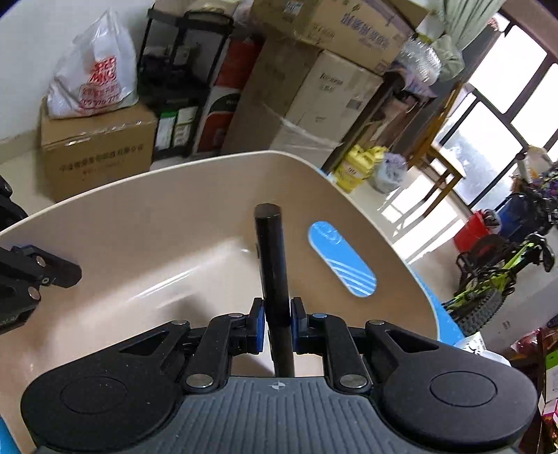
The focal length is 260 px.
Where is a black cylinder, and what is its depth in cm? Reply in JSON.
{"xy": [272, 257], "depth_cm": 10.7}
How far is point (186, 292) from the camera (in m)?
0.23
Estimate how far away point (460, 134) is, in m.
2.14
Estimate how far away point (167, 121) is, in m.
0.82
